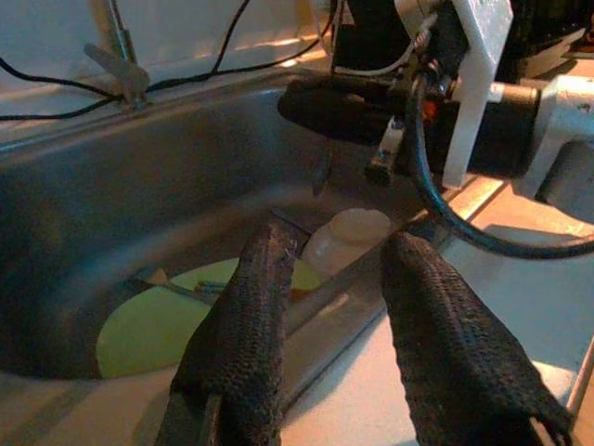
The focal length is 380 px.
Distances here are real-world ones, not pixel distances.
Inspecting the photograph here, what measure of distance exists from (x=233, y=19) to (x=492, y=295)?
21.32 inches

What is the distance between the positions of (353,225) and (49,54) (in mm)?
403

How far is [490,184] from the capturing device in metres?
0.27

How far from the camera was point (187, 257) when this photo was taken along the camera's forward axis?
48.3cm

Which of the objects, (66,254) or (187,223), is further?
(187,223)

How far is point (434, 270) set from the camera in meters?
0.08

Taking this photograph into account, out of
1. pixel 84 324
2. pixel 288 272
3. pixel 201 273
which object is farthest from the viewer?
pixel 201 273

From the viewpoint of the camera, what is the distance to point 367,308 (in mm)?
177

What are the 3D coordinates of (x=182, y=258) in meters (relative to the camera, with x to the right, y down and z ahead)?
(-0.150, 0.045, 0.480)

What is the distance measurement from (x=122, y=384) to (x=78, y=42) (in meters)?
0.45

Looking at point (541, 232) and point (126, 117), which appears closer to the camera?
point (541, 232)

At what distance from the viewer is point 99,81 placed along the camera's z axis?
0.47 meters

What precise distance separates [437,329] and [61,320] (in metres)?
0.41

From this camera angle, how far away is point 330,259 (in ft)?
1.42

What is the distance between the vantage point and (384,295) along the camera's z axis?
0.10 metres

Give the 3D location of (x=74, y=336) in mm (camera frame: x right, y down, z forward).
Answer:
(-220, 110, 364)

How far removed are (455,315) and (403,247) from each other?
0.03 metres

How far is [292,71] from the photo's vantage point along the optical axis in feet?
1.97

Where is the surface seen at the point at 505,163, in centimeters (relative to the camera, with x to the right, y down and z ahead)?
(9.9, -2.9, 17.8)

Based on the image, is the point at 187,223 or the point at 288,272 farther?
the point at 187,223

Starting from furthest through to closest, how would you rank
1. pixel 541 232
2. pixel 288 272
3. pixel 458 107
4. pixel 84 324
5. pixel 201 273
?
1. pixel 201 273
2. pixel 84 324
3. pixel 541 232
4. pixel 458 107
5. pixel 288 272

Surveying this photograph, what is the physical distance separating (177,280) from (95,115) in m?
0.23

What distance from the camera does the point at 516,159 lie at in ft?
0.57
